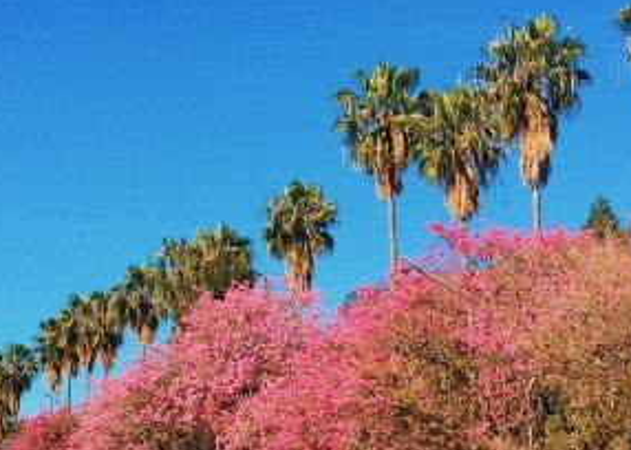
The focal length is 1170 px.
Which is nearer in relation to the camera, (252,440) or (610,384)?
(610,384)

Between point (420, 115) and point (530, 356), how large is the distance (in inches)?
594

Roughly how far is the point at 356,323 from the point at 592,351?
11.0 metres

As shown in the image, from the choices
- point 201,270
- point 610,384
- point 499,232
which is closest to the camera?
point 610,384

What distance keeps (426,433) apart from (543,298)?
6015 millimetres

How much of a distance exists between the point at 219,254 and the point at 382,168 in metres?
9.57

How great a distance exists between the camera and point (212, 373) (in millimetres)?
45680

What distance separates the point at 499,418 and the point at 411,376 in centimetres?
304

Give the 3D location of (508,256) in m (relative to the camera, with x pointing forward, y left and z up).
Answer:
(38.44, -6.24, -1.06)

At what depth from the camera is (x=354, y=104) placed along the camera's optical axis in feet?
159

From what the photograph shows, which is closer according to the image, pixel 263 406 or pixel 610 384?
pixel 610 384

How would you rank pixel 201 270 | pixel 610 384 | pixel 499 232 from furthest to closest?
pixel 201 270, pixel 499 232, pixel 610 384

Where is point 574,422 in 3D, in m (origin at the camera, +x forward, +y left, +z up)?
(34.18, -7.54, -5.76)

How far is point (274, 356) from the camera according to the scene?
46690 mm

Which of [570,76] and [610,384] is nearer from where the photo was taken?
[610,384]

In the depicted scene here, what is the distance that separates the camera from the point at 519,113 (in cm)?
4083

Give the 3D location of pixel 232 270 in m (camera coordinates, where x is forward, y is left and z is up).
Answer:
(51.45, 3.64, -1.99)

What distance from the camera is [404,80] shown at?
47.5 metres

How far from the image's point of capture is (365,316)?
40.1m

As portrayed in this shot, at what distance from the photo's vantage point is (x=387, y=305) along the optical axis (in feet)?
127

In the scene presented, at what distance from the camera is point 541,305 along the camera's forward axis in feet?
112

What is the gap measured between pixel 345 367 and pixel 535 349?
8.17 meters

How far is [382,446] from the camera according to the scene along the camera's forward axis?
3777 cm
